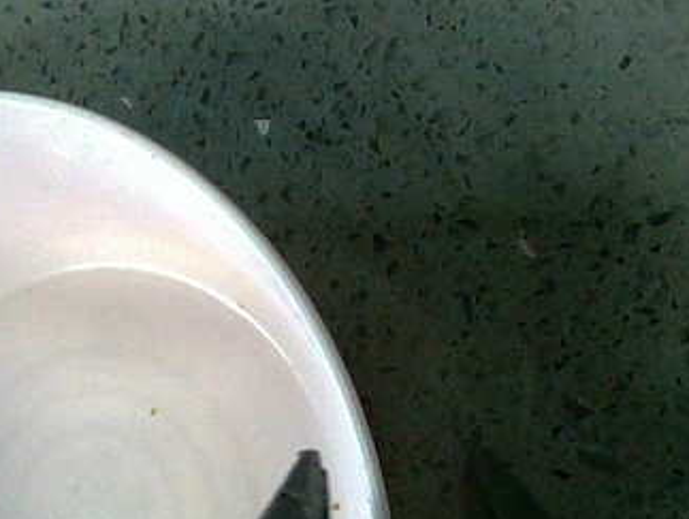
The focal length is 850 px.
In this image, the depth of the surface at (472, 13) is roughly 0.14 m.
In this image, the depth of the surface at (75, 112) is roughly 0.09 m.
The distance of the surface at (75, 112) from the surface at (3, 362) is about 0.07 m.
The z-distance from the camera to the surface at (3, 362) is 0.14 m.
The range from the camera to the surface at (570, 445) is 0.12 m.
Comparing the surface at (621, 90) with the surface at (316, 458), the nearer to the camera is the surface at (316, 458).
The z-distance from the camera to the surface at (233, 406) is 0.13 m.
